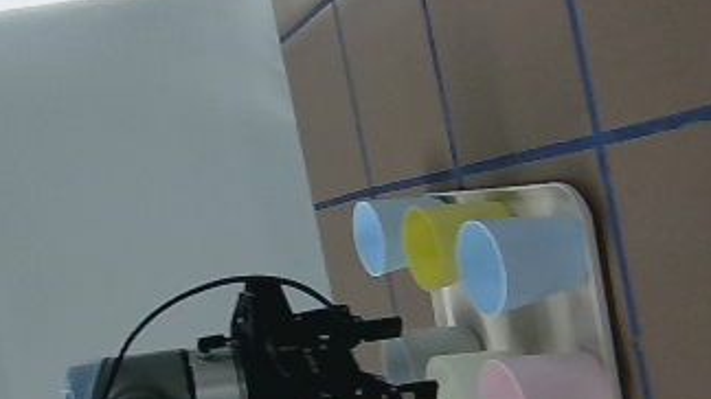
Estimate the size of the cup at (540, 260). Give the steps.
Real span ~ 9.7 cm
Edge pixels: (461, 271), (587, 255)
Span in the image = sqrt((587 - 461)**2 + (271 - 255)**2) = 127 px
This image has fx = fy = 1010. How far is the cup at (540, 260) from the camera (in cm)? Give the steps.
Depth = focal length * real span / span in the image = 1010 * 9.7 / 127 = 77.1 cm
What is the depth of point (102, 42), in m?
1.605
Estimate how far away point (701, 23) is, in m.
0.625
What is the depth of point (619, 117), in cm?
72.5
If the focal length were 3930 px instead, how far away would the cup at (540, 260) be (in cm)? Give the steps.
Depth = focal length * real span / span in the image = 3930 * 9.7 / 127 = 300.2 cm
